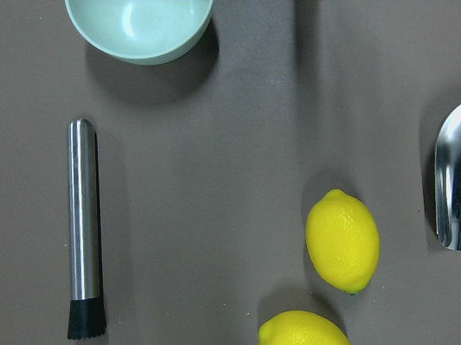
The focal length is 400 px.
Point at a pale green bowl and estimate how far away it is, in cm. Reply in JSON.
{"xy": [144, 32], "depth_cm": 40.3}
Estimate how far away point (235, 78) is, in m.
0.406
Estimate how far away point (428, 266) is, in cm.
39.2
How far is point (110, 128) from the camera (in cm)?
40.1
